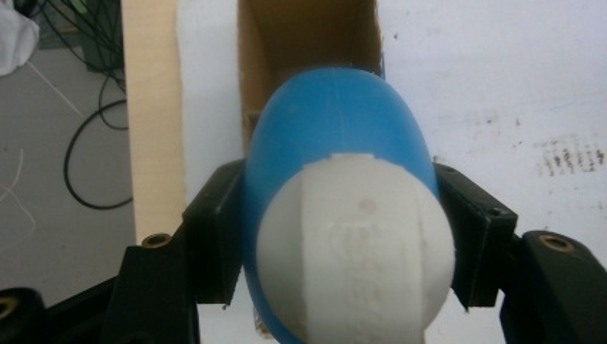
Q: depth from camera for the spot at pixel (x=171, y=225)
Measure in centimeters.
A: 40.5
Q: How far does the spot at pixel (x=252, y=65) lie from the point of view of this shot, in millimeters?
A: 251
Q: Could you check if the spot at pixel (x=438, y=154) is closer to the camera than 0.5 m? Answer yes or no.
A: yes
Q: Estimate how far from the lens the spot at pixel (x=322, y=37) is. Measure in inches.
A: 12.2
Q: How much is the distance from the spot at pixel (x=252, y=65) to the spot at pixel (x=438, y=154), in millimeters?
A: 237
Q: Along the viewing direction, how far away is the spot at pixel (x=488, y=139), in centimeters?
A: 35.8
